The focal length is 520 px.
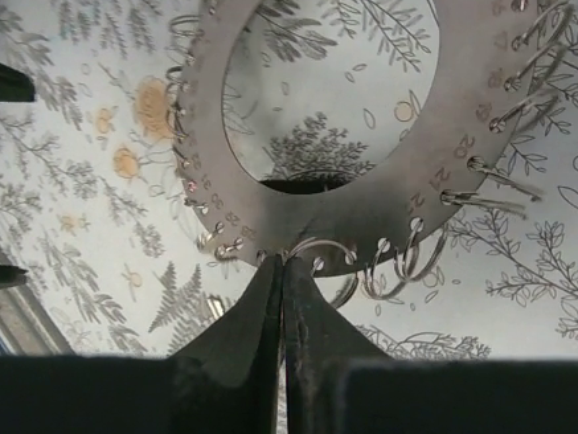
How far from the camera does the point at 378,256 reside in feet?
0.550

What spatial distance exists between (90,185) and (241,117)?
11.8 cm

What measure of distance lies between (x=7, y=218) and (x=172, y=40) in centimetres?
19.8

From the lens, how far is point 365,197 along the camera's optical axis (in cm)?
17.6

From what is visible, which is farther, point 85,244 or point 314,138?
point 85,244

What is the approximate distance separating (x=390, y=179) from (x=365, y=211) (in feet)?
0.044

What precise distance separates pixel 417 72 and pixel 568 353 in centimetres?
11.1

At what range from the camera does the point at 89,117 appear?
287 mm

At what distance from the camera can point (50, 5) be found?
0.939 feet

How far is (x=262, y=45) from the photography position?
217mm

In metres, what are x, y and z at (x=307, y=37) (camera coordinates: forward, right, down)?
(0.205, 0.007, -0.072)

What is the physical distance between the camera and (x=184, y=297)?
10.79 inches

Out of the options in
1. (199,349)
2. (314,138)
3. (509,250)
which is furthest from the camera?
(314,138)

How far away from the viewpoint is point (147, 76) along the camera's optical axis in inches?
10.10

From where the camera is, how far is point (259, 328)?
91 mm

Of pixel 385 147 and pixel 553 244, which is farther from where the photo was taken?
pixel 385 147

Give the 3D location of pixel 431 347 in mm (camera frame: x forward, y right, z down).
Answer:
(204, 56, 51)

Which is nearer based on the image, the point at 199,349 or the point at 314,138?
the point at 199,349

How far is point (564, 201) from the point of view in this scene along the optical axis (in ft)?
0.552

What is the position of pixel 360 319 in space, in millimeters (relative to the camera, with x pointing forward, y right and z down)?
(219, 30, 43)

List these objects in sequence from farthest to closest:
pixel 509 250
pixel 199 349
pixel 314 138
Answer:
pixel 314 138
pixel 509 250
pixel 199 349

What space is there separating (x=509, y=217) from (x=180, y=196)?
0.509 ft

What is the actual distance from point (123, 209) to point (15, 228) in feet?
0.381
